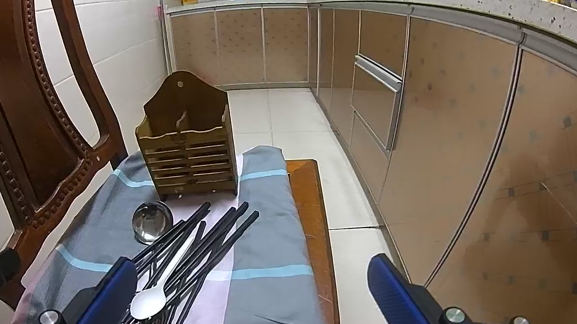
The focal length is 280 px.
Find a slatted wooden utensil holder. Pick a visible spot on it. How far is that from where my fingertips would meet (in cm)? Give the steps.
Where the fingertips would meet: at (256, 255), depth ≈ 12.9 cm
Slatted wooden utensil holder: at (184, 135), depth ≈ 39.1 cm
Forward = object depth - fingertip depth = 39.1 - 12.9 = 26.2 cm
Right of the fingertips ≈ -10.3 cm
Down from the fingertips ≈ -10.0 cm
Straight-line distance = √(forward² + right² + down²) = √(26.2² + (-10.3)² + (-10.0)²) = 29.9 cm
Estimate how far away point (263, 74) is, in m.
2.25
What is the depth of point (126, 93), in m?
1.35
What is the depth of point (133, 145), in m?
1.47
